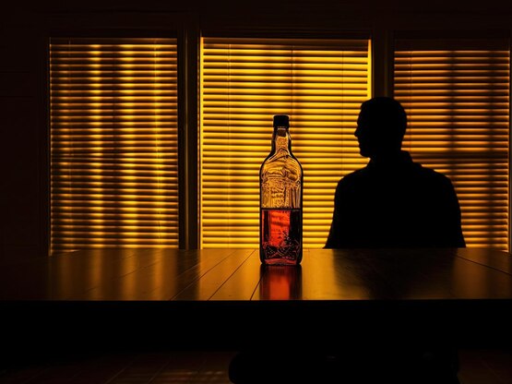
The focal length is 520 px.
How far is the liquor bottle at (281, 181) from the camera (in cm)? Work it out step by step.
Edge pixels: (281, 115), (281, 265)
Real size ~ 33.5 cm
Size in pixels = 265 - 115 = 150 px
Distance from the camera = focal length * real size / size in pixels = 520 * 33.5 / 150 = 116.1 cm
